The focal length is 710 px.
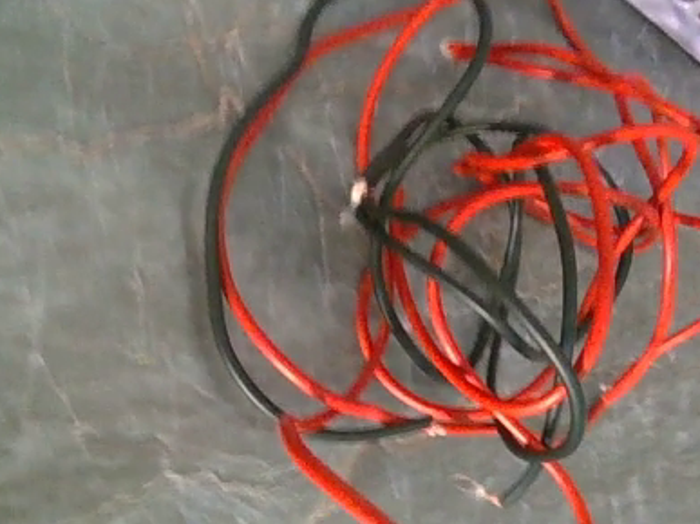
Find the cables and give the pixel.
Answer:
(478, 266)

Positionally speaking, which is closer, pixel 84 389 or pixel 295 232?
pixel 84 389

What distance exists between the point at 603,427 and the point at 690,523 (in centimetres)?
6.7

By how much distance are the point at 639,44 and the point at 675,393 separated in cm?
13.6

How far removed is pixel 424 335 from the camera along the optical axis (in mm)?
179

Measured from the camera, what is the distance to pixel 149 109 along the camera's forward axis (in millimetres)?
165

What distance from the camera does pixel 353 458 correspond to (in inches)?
7.29

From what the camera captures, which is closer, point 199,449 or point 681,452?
point 199,449

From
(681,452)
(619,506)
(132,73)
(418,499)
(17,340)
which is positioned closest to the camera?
(17,340)

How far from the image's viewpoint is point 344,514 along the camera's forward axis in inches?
7.13

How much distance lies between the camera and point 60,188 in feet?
0.497

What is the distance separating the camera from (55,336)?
14.7 centimetres

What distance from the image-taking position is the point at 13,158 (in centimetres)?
14.7

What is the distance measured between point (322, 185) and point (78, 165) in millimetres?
62

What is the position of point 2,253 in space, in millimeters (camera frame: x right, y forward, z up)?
(-70, 143, 2)

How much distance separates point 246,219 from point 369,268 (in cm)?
3.6

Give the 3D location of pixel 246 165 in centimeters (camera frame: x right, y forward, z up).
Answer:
(-2.5, 17.7, 2.4)

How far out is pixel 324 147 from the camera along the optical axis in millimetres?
191
